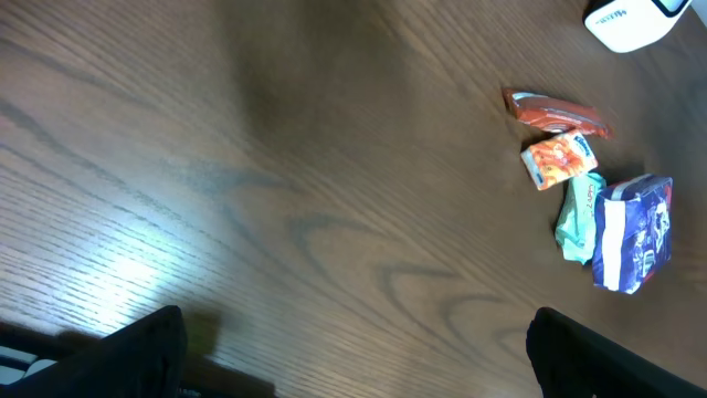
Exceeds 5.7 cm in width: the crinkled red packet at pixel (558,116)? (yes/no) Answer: No
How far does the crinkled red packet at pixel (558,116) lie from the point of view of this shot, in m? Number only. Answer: 0.419
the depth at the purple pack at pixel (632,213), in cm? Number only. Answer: 42.3
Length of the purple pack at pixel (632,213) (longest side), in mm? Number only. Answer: 143
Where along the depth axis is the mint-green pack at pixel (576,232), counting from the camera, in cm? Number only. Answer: 44.7
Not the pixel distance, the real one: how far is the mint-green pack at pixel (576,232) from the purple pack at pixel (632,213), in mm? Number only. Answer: 63
